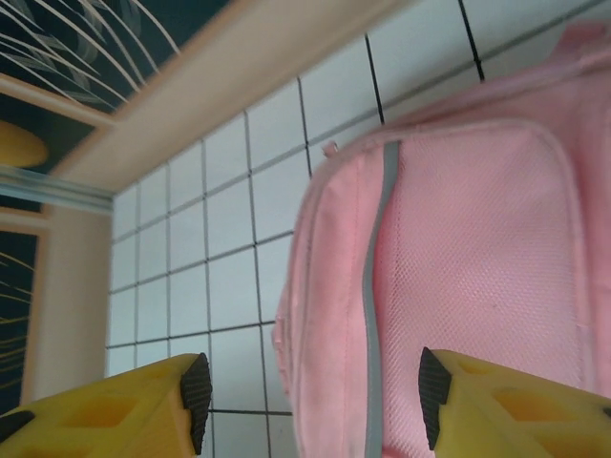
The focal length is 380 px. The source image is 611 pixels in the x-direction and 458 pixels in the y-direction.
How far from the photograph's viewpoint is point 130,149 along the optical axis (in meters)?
0.64

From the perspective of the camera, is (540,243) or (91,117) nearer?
(540,243)

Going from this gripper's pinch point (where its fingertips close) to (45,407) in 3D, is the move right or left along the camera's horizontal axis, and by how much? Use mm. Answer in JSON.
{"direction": "left", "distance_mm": 48}

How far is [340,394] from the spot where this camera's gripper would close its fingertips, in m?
0.14

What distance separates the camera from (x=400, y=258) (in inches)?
8.64

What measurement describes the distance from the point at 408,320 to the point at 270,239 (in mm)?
284

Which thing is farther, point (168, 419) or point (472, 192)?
point (472, 192)

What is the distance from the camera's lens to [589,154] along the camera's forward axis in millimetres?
174

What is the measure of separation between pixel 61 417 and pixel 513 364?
0.595 feet

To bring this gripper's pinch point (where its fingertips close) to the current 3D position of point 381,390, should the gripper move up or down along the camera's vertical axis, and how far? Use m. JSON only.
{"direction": "down", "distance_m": 0.053}

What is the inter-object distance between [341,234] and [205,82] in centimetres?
37.2

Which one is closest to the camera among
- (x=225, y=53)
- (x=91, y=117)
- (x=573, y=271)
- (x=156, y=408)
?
(x=156, y=408)

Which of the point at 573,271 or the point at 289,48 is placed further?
the point at 289,48

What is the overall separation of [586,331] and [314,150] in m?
0.34

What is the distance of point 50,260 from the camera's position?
0.71 meters

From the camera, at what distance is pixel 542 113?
0.20m

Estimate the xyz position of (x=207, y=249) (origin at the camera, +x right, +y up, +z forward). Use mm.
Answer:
(-142, -24, 548)

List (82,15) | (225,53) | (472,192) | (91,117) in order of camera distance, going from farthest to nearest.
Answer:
(91,117) → (225,53) → (82,15) → (472,192)

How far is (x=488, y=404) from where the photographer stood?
2.59 inches

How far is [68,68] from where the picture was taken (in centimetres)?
46.8

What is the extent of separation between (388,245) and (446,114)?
0.09 m

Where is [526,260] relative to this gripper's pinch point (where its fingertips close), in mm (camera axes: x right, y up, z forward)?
(104, 21, 86)

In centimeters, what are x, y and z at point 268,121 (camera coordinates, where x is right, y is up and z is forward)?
(-4.9, 15.0, 50.7)

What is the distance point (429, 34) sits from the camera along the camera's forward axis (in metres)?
0.38

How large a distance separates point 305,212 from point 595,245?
0.17 m

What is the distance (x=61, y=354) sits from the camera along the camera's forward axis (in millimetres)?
675

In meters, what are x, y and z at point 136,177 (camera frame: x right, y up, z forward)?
(-0.325, 0.106, 0.721)
